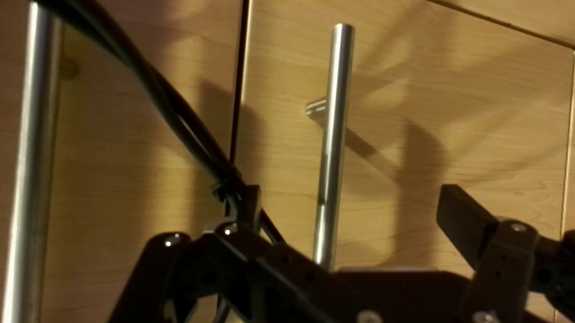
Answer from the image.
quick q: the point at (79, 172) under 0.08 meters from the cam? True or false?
false
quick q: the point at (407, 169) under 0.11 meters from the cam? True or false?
false
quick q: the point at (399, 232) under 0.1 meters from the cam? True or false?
false
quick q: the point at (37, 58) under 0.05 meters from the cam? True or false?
false
